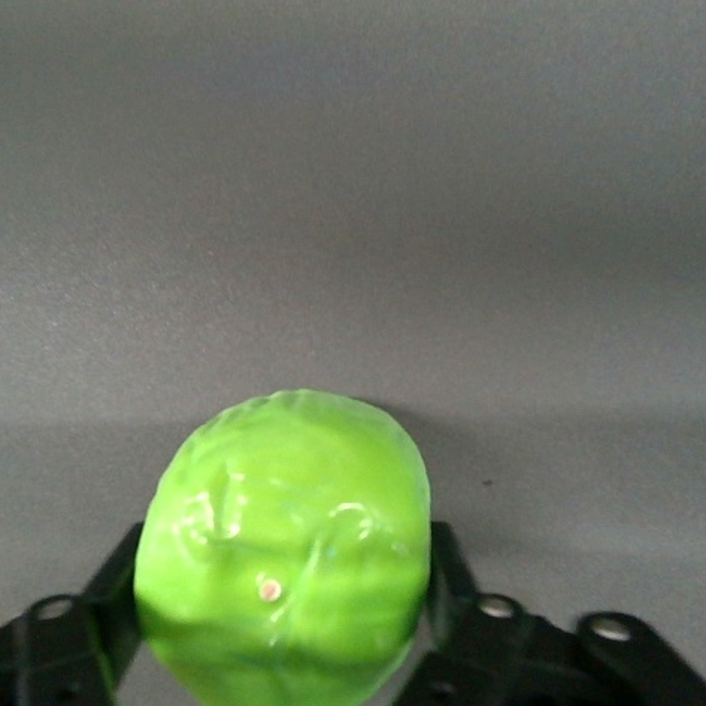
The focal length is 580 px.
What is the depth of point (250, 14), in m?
0.183
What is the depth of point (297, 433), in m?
0.122
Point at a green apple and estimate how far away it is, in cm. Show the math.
Location: (281, 578)
Endpoints: (139, 547), (429, 547)
Size in pixels = 429 - 139 = 290 px
True size ≈ 6.0 cm
Depth = focal length · true size / size in pixels = 580 · 6.0 / 290 = 12.0 cm
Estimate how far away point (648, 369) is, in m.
0.172
